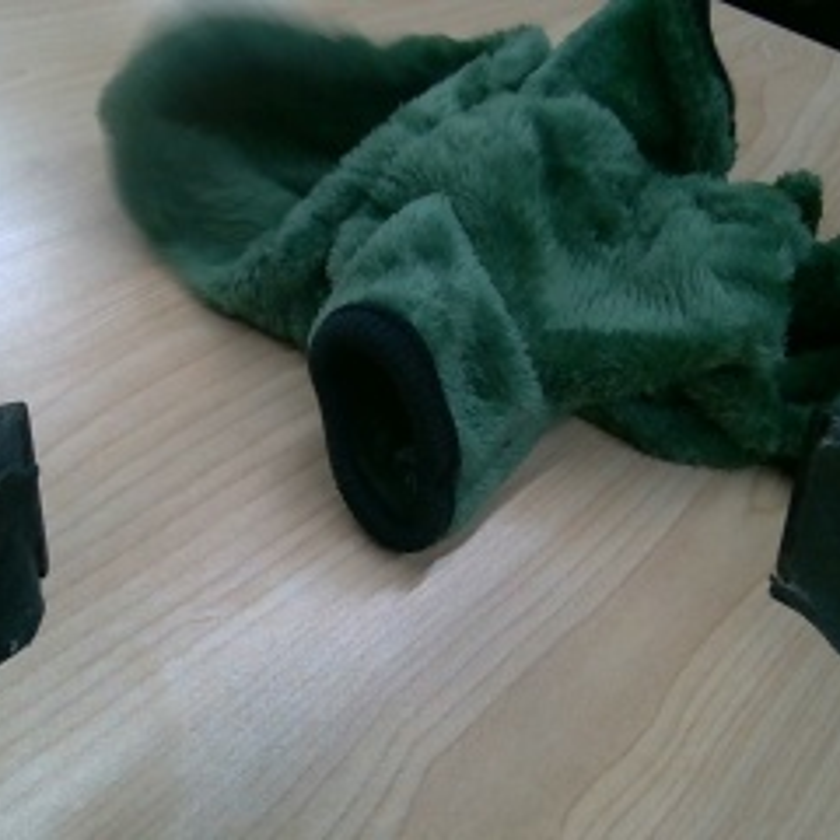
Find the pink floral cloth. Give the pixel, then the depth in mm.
No pink floral cloth in view
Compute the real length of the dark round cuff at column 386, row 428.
54 mm
